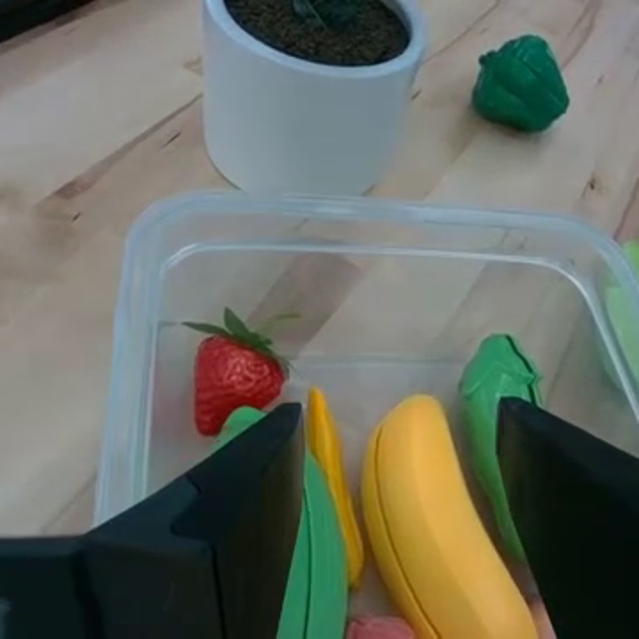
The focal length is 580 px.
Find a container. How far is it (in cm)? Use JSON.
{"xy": [306, 116], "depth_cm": 23.1}
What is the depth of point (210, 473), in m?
0.07
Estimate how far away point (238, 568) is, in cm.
6.5
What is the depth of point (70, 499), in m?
0.18
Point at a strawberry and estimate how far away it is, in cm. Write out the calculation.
Pixel: (238, 366)
Edges: (193, 375), (285, 366)
Apparent span = sqrt((285 - 193)^2 + (375 - 366)^2) = 92 px
Physical span ≈ 3.1 cm
Depth = focal length * physical span / apparent span = 580 * 3.1 / 92 = 19.5 cm
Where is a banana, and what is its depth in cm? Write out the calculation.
Pixel: (448, 577)
Edges: (376, 559), (475, 516)
Apparent span = sqrt((475 - 376)^2 + (559 - 516)^2) = 108 px
Physical span ≈ 3.3 cm
Depth = focal length * physical span / apparent span = 580 * 3.3 / 108 = 17.7 cm
